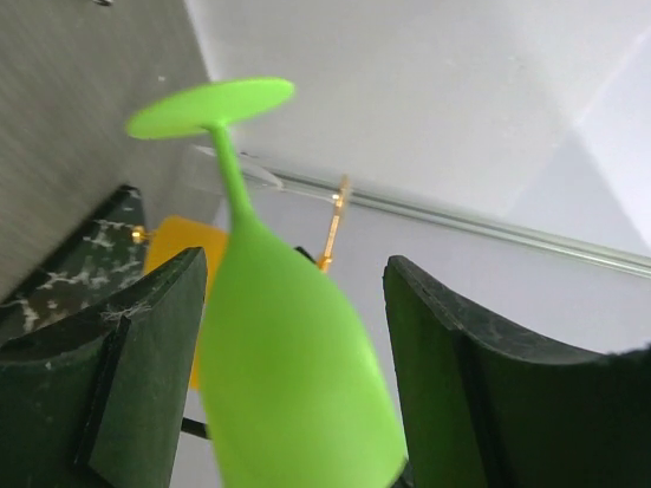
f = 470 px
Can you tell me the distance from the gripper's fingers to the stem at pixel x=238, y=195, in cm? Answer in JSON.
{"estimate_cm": 6.5}
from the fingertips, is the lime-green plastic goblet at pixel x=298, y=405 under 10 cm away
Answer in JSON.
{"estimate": true}
